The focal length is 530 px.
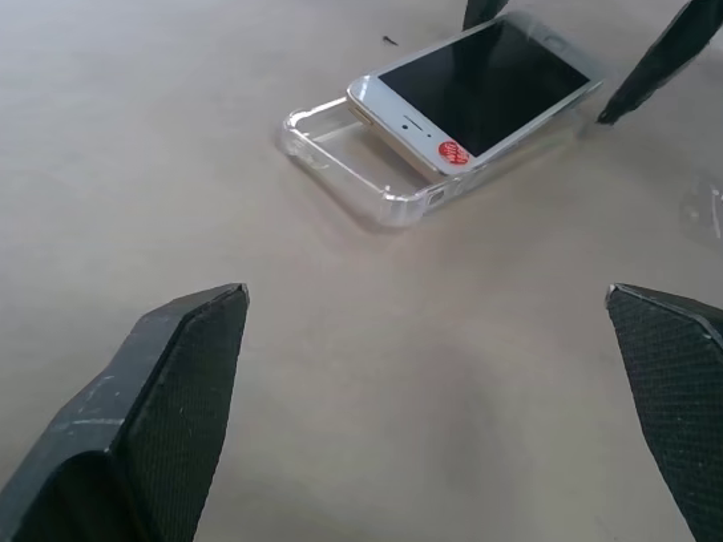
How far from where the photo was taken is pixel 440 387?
0.128m

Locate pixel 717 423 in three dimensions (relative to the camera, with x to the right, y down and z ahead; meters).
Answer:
(0.047, 0.020, 0.066)

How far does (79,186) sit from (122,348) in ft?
0.319

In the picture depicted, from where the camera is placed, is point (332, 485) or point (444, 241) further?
point (444, 241)

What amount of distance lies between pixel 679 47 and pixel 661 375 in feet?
0.567

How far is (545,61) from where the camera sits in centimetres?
22.4

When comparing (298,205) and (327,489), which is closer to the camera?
(327,489)

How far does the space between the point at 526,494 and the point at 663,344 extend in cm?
4.6

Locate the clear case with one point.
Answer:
(354, 165)

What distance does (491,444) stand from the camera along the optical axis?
0.386 ft

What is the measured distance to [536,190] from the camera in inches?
7.68

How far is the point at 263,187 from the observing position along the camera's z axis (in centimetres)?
16.4

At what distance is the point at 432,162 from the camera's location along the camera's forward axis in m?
0.174

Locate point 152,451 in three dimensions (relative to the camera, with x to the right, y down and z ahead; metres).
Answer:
(-0.025, 0.021, 0.062)

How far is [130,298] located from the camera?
125mm

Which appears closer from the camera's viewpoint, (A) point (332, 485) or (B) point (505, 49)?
(A) point (332, 485)

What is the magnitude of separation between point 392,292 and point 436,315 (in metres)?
0.014

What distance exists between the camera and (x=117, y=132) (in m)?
0.165
